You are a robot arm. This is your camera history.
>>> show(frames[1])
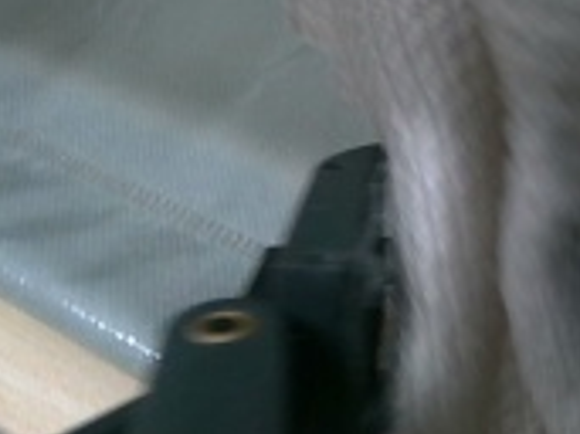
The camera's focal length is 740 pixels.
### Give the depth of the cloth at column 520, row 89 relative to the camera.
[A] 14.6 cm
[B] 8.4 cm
[B]

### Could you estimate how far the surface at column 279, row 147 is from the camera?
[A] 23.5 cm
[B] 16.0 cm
[B]

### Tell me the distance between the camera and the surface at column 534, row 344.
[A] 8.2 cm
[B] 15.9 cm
[A]

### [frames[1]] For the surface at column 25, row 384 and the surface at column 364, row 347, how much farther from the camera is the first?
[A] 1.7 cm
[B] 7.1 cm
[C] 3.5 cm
[B]

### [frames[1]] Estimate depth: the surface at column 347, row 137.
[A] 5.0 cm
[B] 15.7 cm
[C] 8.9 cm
[B]

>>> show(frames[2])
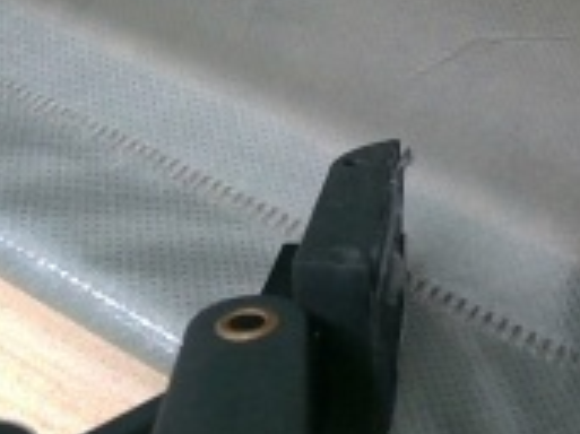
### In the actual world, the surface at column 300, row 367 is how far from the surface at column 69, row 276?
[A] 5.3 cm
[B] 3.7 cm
[A]

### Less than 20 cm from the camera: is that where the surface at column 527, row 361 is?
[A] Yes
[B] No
[A]

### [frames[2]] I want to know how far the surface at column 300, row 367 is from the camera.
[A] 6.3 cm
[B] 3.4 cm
[A]

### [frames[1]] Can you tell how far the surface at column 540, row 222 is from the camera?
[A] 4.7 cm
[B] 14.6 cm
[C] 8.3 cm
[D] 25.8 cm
[C]

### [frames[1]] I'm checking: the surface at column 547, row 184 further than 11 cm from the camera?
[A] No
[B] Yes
[A]

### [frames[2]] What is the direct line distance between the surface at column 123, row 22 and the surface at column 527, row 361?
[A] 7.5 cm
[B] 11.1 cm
[B]

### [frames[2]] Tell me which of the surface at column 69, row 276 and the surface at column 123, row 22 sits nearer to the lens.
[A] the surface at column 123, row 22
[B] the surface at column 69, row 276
[B]

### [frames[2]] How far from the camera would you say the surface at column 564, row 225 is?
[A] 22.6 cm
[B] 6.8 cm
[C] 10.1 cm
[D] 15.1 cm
[C]

